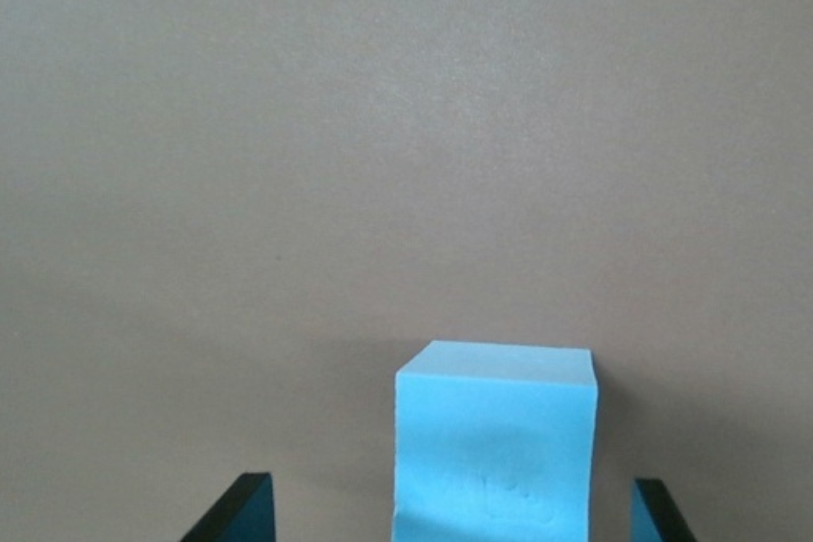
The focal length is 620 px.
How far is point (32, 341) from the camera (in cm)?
25.5
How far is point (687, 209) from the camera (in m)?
0.23
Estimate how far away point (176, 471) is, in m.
0.25
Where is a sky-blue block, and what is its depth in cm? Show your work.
Position in the image: (496, 419)
Edges: (397, 454), (590, 465)
Size in pixels = sqrt((590 - 397)**2 + (465 - 454)**2) = 193 px
Real size ~ 5.6 cm
Distance = focal length * real size / size in pixels = 620 * 5.6 / 193 = 18.0 cm
